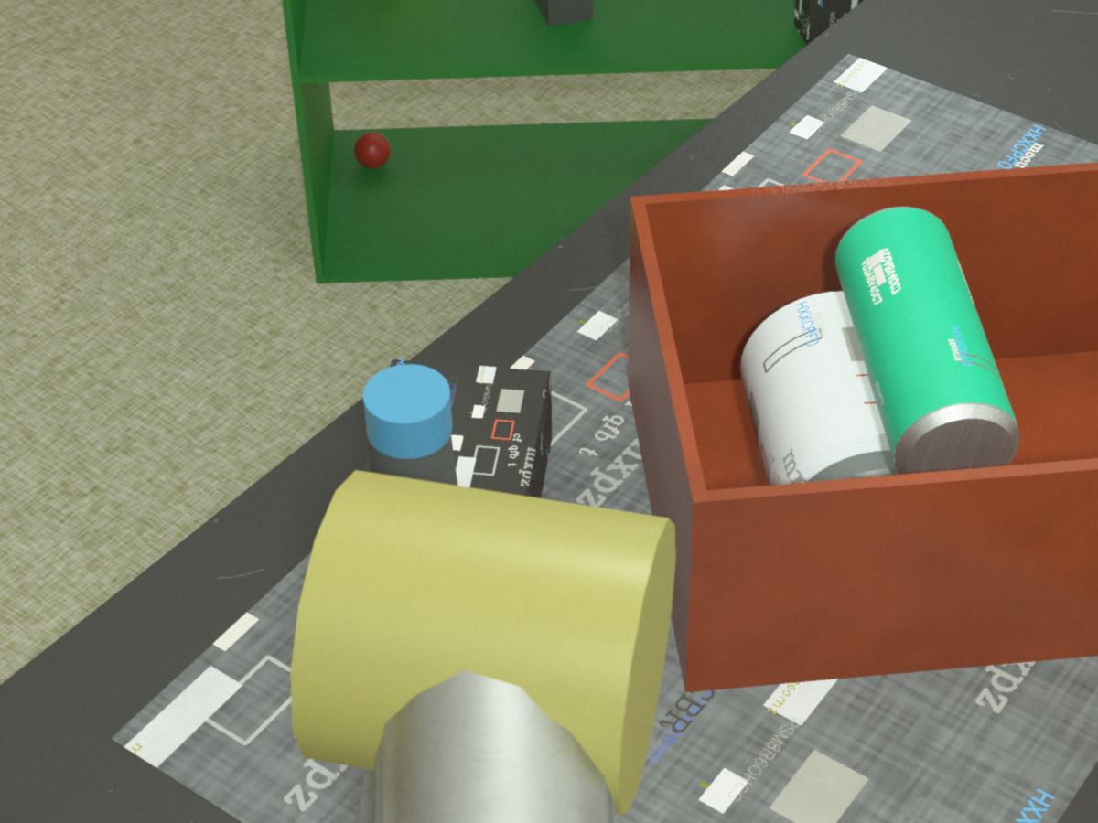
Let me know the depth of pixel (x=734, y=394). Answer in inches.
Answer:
approximately 41.6 in
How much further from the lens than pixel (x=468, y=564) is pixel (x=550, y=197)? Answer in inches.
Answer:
approximately 74.4 in
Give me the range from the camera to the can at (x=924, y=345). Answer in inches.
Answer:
approximately 34.8 in
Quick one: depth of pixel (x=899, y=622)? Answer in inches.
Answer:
approximately 35.6 in
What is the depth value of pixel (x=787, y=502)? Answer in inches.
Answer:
approximately 33.3 in
